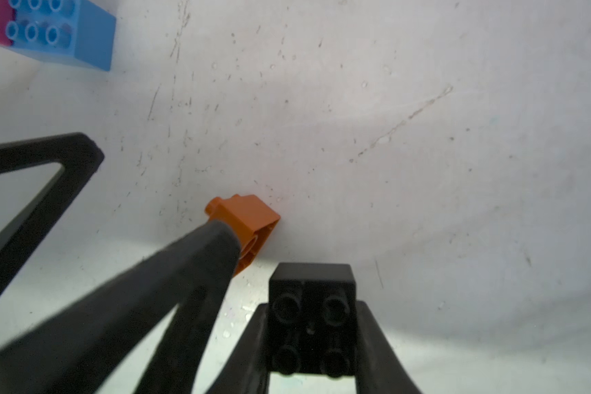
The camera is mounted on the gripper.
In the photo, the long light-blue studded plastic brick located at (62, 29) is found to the left of the gripper.
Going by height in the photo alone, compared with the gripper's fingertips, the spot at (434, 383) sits lower.
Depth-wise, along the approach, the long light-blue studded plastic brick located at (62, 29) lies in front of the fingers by 3.2 in.
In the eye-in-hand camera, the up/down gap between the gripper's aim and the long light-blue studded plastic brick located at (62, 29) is 4.0 in up.
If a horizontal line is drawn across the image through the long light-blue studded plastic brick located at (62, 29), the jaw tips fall below it.
